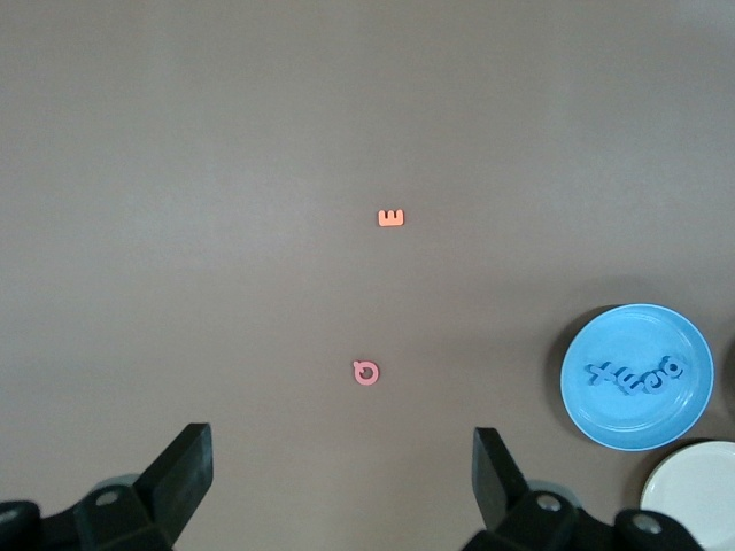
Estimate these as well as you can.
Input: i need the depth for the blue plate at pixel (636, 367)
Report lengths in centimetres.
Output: 59.8 centimetres.
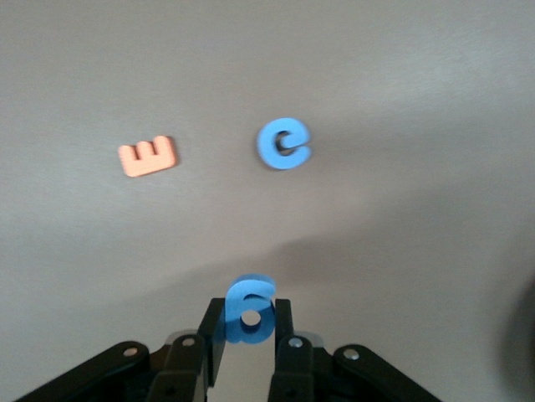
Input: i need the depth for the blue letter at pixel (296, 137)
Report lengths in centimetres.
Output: 20.4 centimetres.
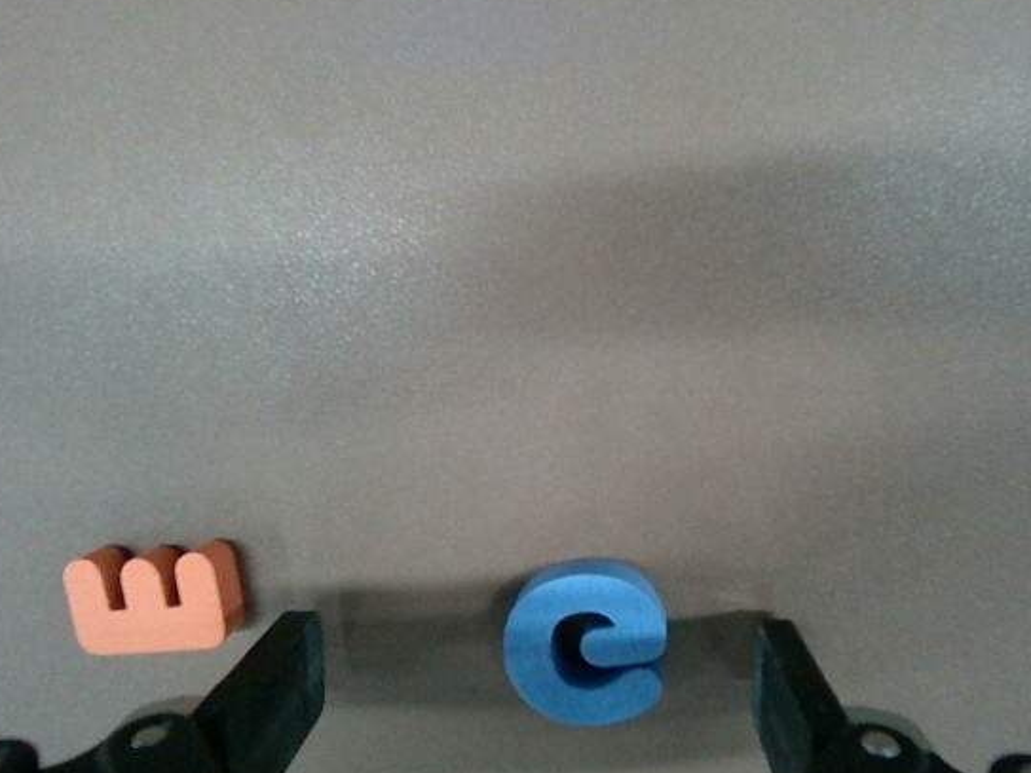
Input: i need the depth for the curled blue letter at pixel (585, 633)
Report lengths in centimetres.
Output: 14.1 centimetres.
